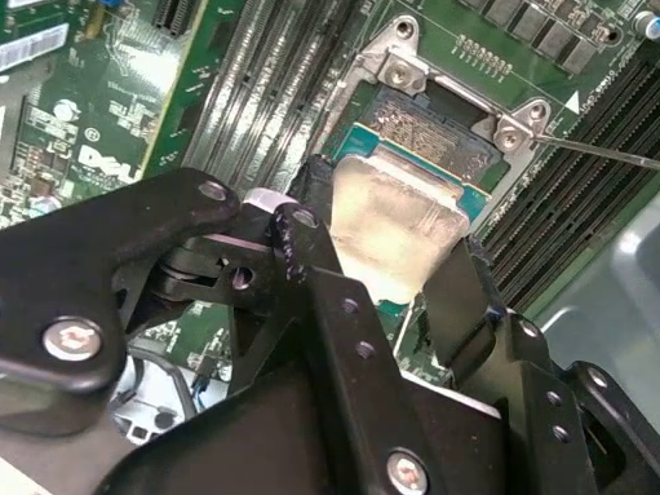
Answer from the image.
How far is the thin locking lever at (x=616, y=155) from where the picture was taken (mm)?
~140 millimeters
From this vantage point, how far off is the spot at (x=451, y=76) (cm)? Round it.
~17 centimeters
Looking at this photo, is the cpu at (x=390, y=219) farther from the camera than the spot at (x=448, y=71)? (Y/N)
N
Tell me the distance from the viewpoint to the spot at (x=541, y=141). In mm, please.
~181 millimeters
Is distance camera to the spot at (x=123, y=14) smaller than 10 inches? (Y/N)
Y
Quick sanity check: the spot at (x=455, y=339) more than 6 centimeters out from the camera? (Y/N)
Y
